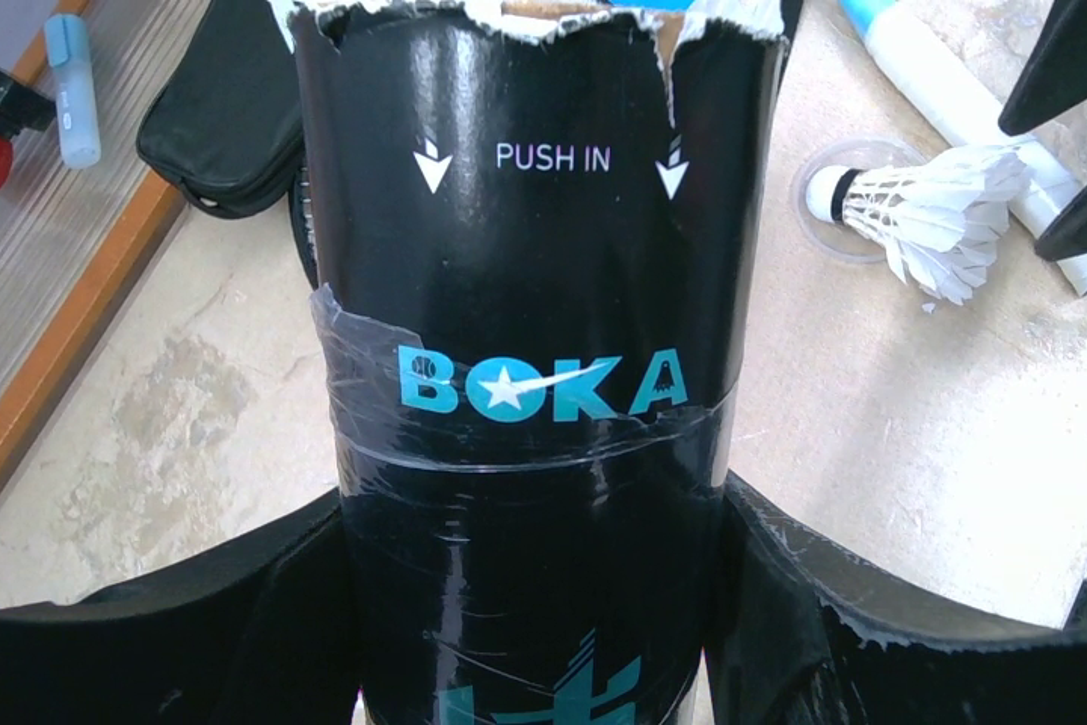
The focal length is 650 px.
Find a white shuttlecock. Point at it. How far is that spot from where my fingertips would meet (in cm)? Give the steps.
Where the fingertips would meet: at (556, 478), depth: about 14.8 cm
White shuttlecock: at (926, 210), depth: about 28.4 cm
Forward = object depth - fingertip depth = 28.4 - 14.8 = 13.6 cm
Right of the fingertips: about 15.6 cm
Down from the fingertips: about -9.4 cm
Straight-line distance = sqrt(forward^2 + right^2 + down^2) = sqrt(13.6^2 + 15.6^2 + (-9.4)^2) = 22.7 cm
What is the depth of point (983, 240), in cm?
28.7
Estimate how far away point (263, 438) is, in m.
0.364
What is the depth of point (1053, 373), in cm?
28.3
